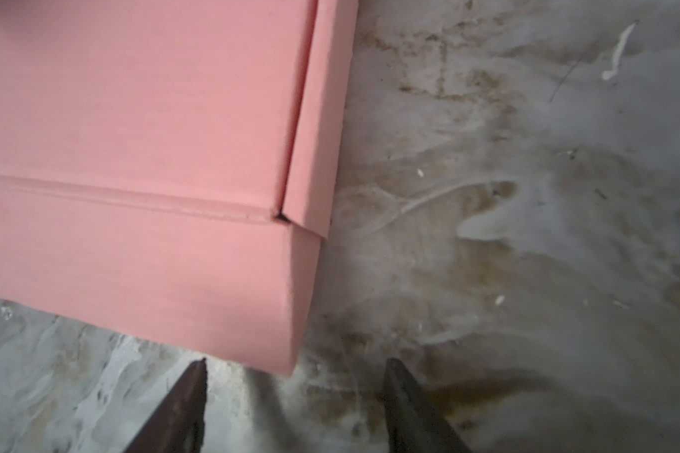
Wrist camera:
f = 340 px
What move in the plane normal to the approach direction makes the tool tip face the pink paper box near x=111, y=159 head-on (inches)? 1.9 inches left, then 2.1 inches up.
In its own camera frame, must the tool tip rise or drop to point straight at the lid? Up.
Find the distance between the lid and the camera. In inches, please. 3.9 inches.
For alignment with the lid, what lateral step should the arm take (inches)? 2.0 inches left.
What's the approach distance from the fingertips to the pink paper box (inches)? 0.9 inches.
